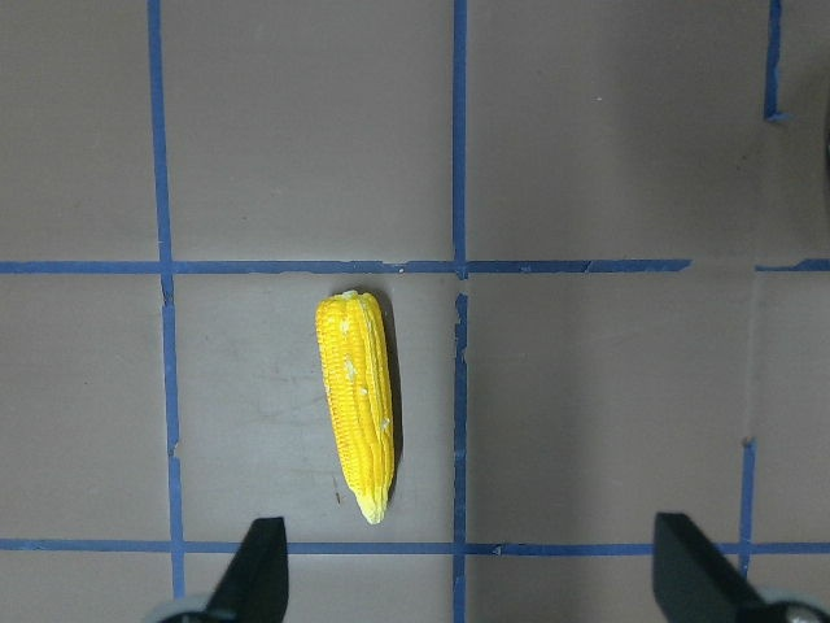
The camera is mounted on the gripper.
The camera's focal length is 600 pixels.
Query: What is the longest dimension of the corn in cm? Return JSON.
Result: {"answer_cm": 18.5}
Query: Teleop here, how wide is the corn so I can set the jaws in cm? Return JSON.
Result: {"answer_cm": 4.7}
